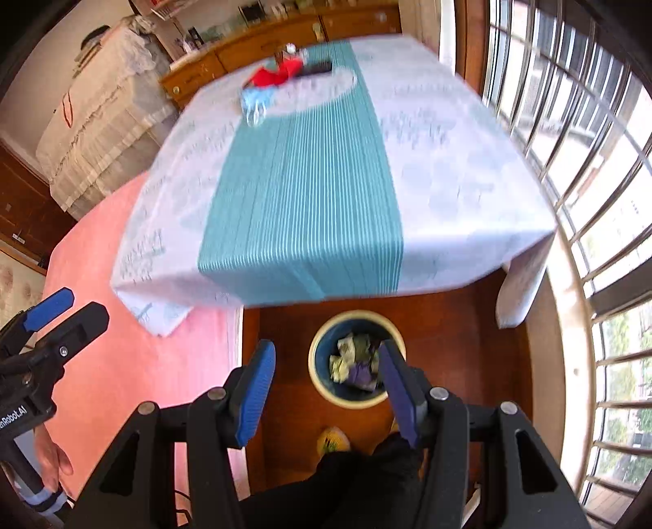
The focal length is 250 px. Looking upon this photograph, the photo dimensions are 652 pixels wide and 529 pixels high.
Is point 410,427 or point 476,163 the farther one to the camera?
point 476,163

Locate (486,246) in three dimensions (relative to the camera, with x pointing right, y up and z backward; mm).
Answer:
(166, 35, -219)

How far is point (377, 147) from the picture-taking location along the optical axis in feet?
0.860

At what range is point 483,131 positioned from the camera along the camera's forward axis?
239 mm

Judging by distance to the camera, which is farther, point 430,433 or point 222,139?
point 222,139

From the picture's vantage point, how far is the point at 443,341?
2.519 ft

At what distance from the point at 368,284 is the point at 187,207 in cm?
27.6

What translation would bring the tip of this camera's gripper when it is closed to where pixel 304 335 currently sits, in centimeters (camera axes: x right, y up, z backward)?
(-8.2, -16.2, -75.7)

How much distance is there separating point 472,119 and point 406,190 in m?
0.182

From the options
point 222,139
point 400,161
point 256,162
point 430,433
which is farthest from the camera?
point 222,139

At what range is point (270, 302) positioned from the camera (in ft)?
1.197

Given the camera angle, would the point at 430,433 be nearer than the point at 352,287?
Yes

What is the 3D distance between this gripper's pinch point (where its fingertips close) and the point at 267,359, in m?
0.034

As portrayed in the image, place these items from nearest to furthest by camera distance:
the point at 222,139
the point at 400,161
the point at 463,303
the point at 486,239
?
the point at 486,239, the point at 400,161, the point at 222,139, the point at 463,303

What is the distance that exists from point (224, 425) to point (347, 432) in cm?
82.2

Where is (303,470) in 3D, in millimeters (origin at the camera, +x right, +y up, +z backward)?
(-84, -688, -708)

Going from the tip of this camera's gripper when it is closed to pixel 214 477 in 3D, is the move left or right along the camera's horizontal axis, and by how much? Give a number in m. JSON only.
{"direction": "left", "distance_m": 0.030}

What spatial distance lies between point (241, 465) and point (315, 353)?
1.254ft

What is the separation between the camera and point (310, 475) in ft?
2.287

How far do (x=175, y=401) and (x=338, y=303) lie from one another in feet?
2.088

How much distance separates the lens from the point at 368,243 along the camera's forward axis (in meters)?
0.226

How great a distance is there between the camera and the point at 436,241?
8.55 inches

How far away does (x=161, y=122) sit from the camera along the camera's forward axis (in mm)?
927

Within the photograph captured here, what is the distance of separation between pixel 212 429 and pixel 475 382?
887 millimetres

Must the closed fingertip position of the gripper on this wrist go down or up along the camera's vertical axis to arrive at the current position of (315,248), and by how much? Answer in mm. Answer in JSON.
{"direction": "up", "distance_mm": 67}

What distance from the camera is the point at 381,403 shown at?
75.0 centimetres

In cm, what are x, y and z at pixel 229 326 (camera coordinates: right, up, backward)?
(-23.7, -11.2, -56.9)
